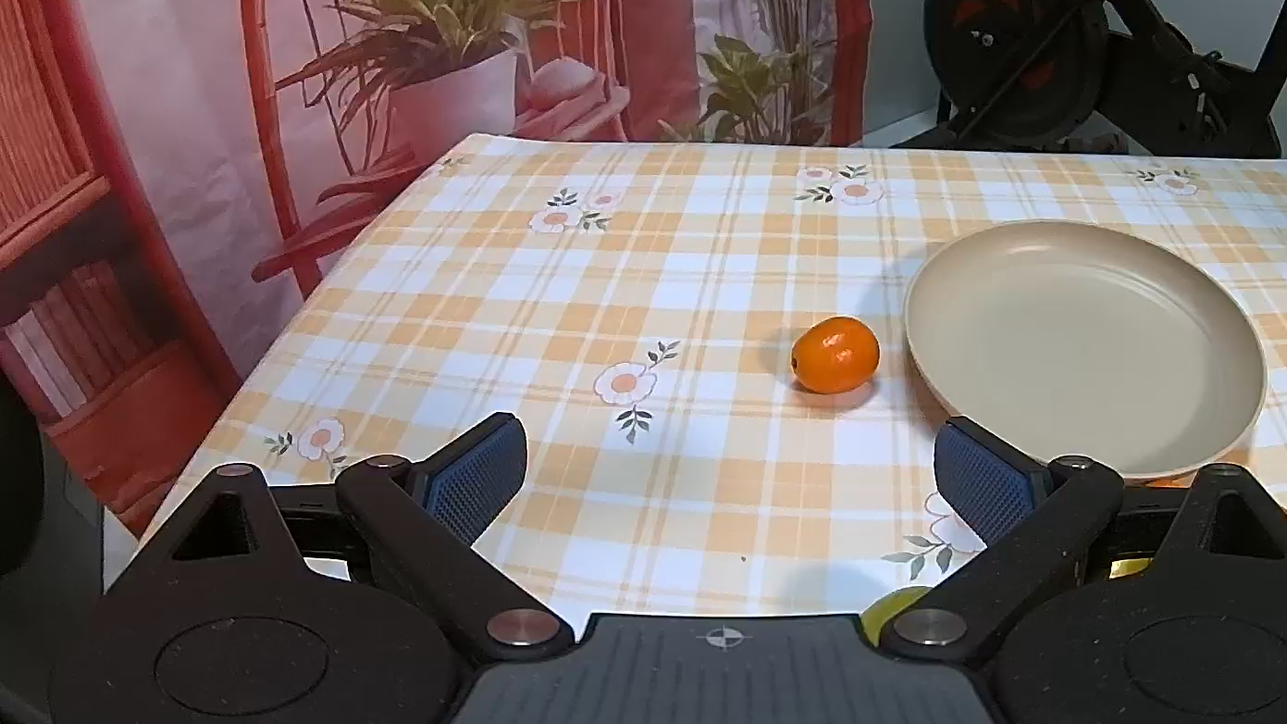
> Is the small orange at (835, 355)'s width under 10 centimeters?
yes
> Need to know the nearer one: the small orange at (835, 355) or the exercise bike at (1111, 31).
the small orange
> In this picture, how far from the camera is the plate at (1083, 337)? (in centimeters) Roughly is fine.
33 centimeters
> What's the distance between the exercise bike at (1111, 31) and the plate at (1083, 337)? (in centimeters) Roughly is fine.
111 centimeters
